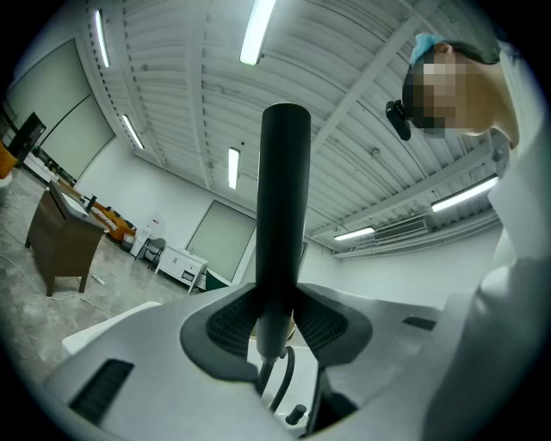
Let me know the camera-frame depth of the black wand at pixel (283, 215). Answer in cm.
8.4
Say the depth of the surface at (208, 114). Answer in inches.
67.0
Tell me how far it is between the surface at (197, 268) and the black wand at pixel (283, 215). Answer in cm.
338.6
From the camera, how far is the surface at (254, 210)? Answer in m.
3.983
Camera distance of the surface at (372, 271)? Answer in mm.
3172
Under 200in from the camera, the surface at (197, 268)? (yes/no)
Yes
